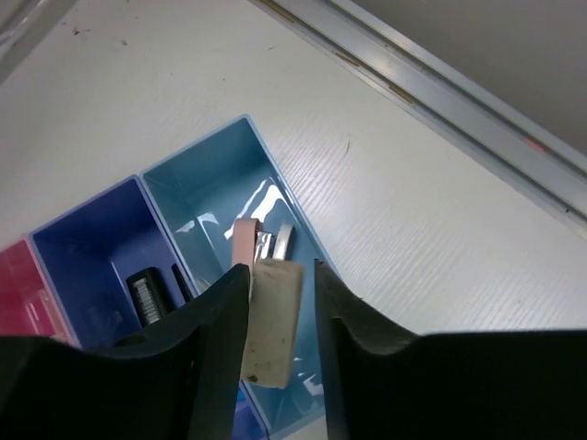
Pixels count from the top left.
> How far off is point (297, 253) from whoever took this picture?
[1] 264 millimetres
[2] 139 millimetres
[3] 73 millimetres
[1] 264 millimetres
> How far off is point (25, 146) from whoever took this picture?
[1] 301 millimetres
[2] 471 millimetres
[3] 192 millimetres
[1] 301 millimetres
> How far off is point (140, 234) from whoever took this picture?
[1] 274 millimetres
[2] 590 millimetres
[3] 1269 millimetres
[1] 274 millimetres
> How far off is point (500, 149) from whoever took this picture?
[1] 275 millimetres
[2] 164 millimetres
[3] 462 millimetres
[1] 275 millimetres
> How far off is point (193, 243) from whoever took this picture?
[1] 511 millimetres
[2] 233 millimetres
[2] 233 millimetres
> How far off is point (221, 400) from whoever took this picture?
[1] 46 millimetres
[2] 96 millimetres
[2] 96 millimetres
